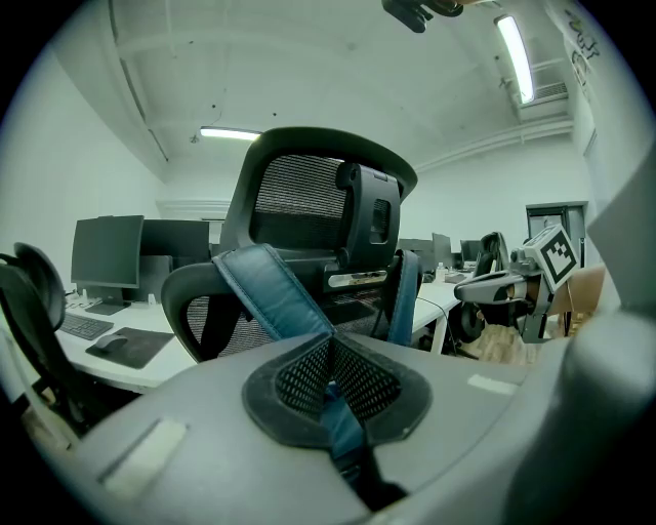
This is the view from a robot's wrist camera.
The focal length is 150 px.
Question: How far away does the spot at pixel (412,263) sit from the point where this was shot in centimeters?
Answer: About 26.4 centimeters

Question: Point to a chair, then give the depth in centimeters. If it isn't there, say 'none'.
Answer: (308,195), 19.3 centimeters

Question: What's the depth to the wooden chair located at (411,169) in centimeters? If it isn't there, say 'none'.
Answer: none

